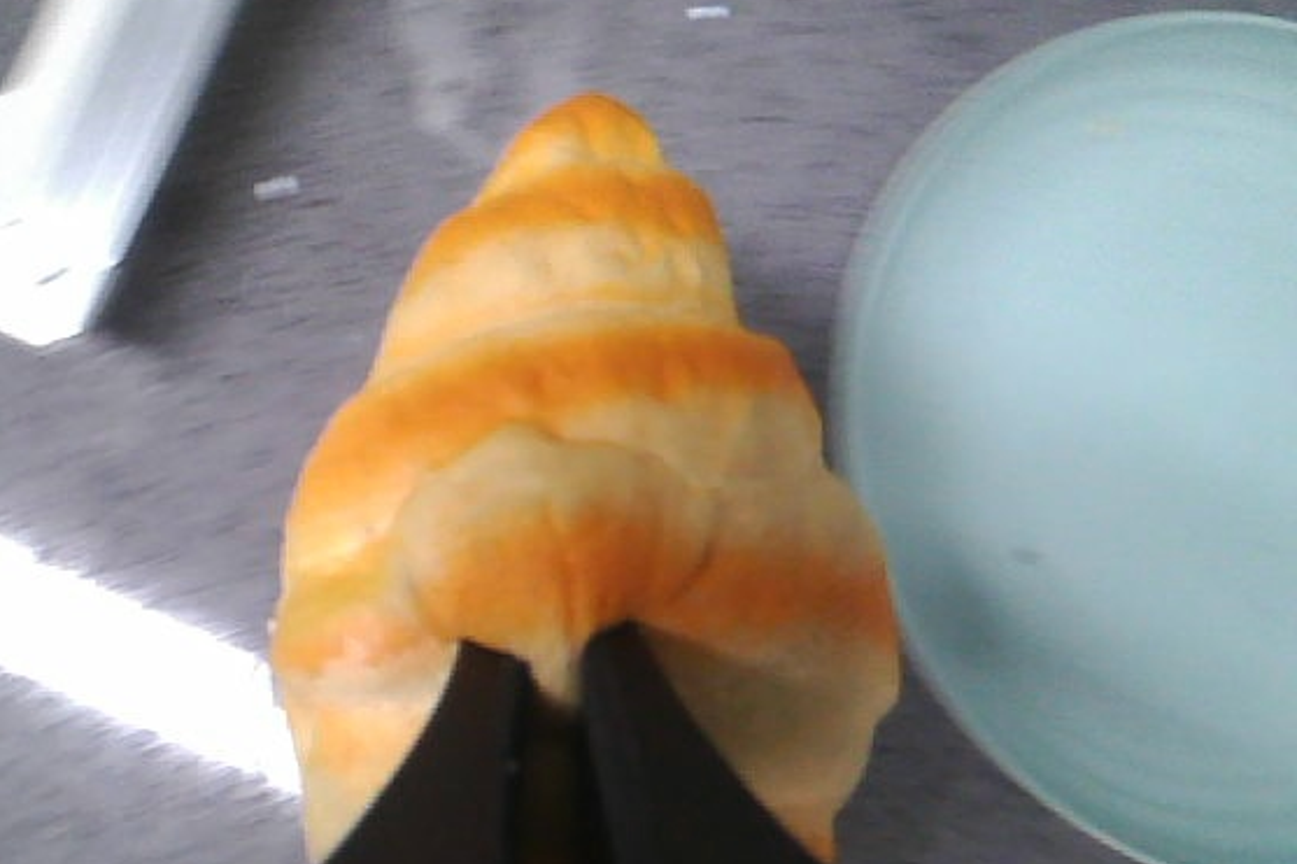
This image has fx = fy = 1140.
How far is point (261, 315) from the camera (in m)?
0.270
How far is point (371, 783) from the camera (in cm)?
11.5
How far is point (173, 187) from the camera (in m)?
0.272
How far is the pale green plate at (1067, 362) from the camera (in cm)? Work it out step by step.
Actual size ~ 17.7 cm
Edge pixels: (1066, 38), (1066, 813)
Apparent size = 813 - 38 = 775 px
Distance from the camera = focal length * actual size / apparent size = 1140 * 17.7 / 775 = 26.0 cm
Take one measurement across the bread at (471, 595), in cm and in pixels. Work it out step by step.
Actual size ~ 7.0 cm
Edge pixels: (282, 692), (817, 420)
Apparent size = sqrt((817 - 282)**2 + (692 - 420)**2) = 600 px
